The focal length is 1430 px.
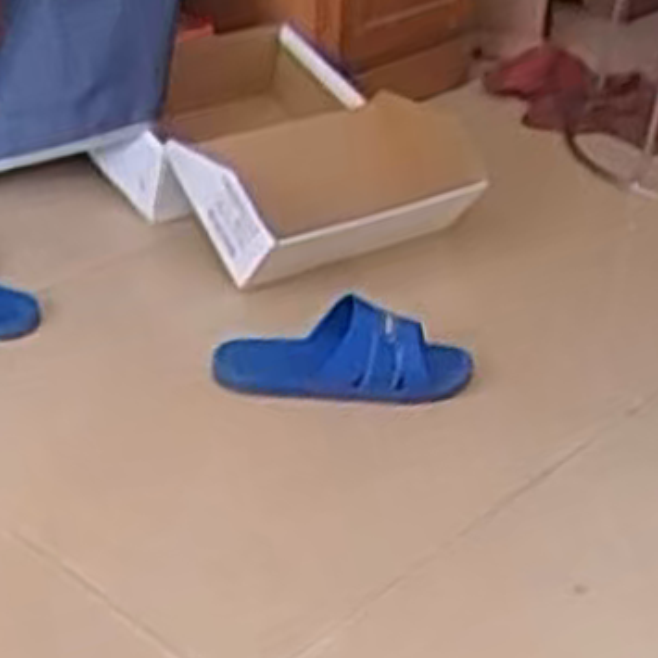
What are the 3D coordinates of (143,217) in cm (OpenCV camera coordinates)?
(-24.1, -14.4, 186.4)

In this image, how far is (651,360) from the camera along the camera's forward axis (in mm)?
2139

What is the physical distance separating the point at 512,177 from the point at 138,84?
69.6 centimetres

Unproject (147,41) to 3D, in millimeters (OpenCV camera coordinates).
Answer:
(-235, -372, 1864)

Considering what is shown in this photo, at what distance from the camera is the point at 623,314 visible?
7.127 feet

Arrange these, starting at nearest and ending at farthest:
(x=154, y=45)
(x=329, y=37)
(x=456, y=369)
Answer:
(x=456, y=369), (x=154, y=45), (x=329, y=37)

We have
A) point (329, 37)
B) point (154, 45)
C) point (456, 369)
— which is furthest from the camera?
point (329, 37)

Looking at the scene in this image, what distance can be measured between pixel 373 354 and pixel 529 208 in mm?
780

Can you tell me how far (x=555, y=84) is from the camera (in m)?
2.373

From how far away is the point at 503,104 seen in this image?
2.390m

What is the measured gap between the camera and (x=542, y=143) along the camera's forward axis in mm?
2328

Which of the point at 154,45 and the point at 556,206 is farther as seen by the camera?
the point at 556,206

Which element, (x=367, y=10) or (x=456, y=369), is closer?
(x=456, y=369)

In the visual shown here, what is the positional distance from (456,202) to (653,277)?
475 millimetres

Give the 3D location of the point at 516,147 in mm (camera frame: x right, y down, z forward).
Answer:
(304, -295, 2331)

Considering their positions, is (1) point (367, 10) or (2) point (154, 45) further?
(1) point (367, 10)

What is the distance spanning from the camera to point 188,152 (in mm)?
1773

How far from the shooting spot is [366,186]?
6.403 feet

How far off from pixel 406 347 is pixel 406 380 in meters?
0.037

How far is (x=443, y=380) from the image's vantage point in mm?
1590

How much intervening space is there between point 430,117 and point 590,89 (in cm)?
53.1

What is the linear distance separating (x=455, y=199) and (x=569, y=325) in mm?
372

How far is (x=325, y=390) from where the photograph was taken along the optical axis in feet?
5.091
